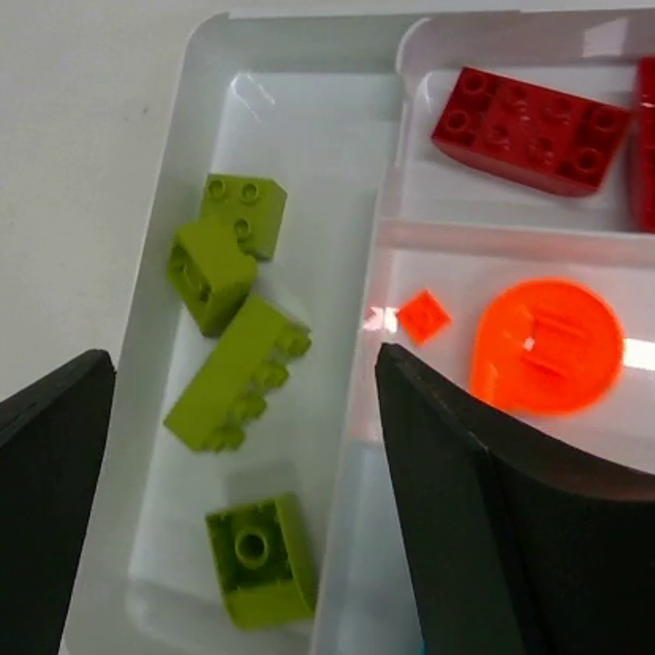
Operator: Is it true that the attached lime brick located at (222, 401) is anywhere but the right half of the image?
Robot: yes
Operator: Which side of the image, left or right, is nearer to the attached lime brick located at (222, 401)?
Robot: left
